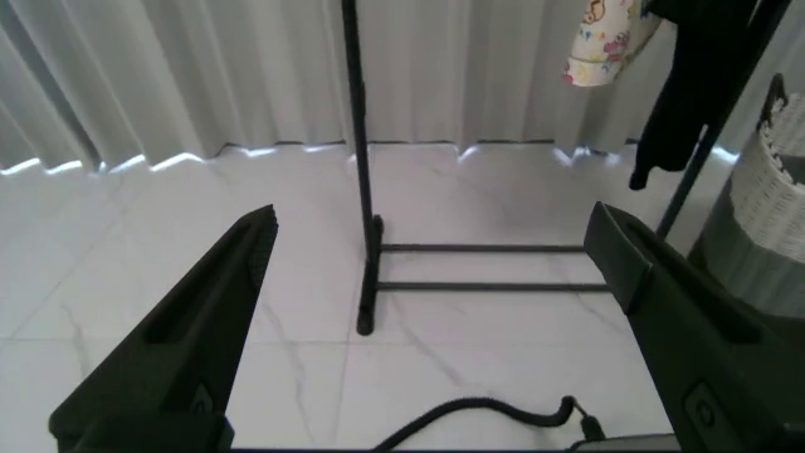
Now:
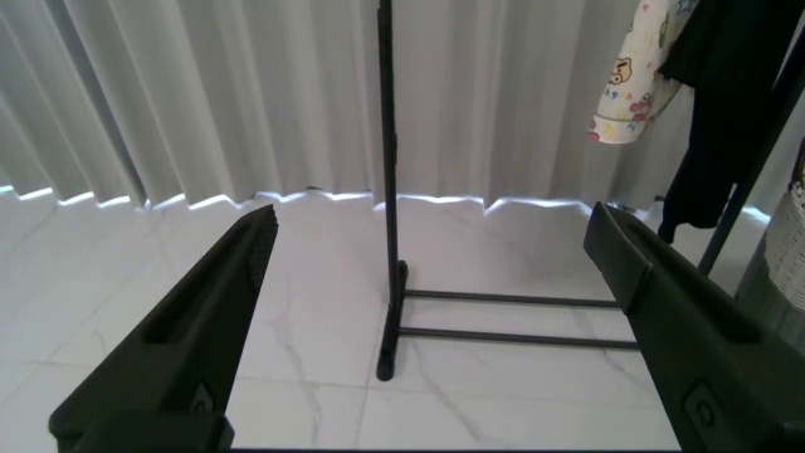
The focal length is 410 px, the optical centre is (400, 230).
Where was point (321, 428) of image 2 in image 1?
[304, 386]
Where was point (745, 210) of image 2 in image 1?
[713, 151]
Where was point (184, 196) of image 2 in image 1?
[143, 158]
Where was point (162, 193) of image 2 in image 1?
[119, 155]
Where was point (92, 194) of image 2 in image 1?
[38, 160]
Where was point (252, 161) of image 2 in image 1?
[213, 117]
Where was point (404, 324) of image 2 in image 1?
[382, 278]
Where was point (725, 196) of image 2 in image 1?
[695, 138]
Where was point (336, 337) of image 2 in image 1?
[314, 296]
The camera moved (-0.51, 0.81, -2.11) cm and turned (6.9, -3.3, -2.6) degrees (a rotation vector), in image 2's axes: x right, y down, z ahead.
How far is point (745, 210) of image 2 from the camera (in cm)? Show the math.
Match in image 1: (713, 151)
Lens distortion: small
With the camera's turn undone = (713, 151) rotated by (-6.9, 3.3, 2.6) degrees = (750, 214)
Parallax in x = 750 - 745 = 5 px, too small to triangulate
Estimated depth ≈ 146.8 cm
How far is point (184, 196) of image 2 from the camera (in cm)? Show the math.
Match in image 1: (143, 158)
Lens distortion: small
With the camera's turn undone = (143, 158) rotated by (-6.9, 3.3, 2.6) degrees = (181, 199)
Parallax in x = 181 - 184 = -3 px, too small to triangulate
Estimated depth ≈ 162.0 cm
